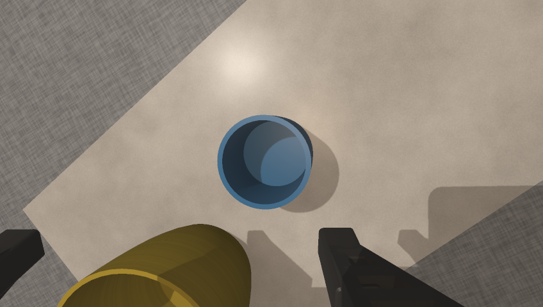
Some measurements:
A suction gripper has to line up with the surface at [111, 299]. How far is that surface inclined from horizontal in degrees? 86 degrees
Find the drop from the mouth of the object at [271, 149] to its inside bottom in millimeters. 47 millimeters
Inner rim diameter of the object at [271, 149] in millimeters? 46 millimeters
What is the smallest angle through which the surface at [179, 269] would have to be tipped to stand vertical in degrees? 0 degrees
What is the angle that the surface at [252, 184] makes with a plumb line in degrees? 1 degree
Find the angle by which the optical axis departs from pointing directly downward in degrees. 11 degrees
